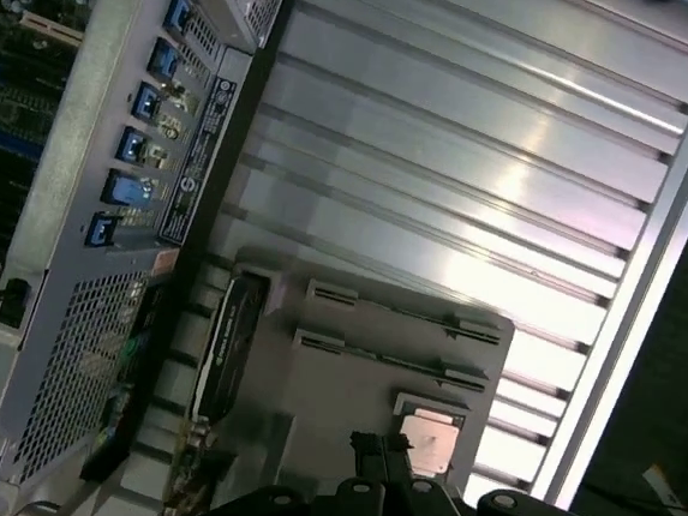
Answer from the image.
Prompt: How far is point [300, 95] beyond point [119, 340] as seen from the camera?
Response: I'd say 5.9 cm.

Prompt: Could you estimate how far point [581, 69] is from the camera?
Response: 35.2 cm or so.

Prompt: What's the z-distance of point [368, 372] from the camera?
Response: Depth: 35.2 cm.

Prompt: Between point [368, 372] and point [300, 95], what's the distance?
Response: Around 21.2 cm.

